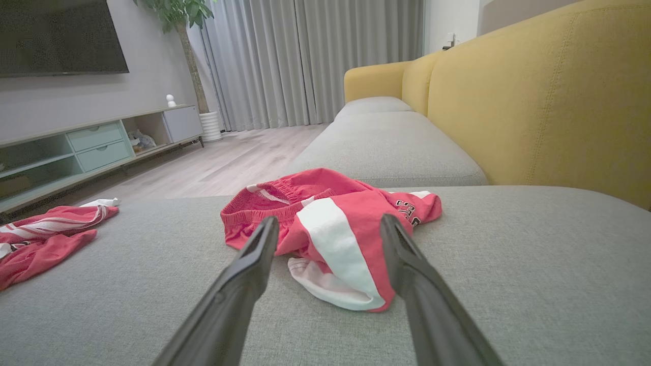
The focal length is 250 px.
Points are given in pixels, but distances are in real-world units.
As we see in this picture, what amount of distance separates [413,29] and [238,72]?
242.3 cm

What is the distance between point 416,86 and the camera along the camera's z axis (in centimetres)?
173.6

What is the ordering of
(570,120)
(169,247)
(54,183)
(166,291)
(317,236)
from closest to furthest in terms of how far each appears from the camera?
(317,236) < (166,291) < (169,247) < (570,120) < (54,183)

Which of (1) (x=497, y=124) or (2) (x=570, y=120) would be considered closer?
(2) (x=570, y=120)

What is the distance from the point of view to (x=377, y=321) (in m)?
0.207

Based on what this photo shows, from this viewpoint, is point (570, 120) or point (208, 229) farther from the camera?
point (570, 120)

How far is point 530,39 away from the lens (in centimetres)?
51.6

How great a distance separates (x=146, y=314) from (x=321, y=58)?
373.3 centimetres

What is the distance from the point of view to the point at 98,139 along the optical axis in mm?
1825

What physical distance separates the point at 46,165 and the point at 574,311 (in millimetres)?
2703

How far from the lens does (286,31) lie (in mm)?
3282

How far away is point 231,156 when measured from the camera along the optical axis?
2462mm

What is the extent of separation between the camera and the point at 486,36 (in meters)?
0.786

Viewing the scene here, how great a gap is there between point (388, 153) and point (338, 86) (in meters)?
3.139

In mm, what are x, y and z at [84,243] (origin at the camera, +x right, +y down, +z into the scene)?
(-378, 63, 379)

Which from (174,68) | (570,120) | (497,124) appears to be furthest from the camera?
(174,68)

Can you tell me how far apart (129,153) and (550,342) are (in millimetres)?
2666

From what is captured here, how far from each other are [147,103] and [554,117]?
330.2cm

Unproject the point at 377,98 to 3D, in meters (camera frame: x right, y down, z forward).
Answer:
(0.490, -0.997, 2.372)

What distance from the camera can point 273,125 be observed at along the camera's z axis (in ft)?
12.575

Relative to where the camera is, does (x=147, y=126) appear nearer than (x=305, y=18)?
Yes

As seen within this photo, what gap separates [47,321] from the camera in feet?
0.809

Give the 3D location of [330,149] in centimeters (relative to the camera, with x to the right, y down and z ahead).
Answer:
(1.4, -17.2, 80.3)
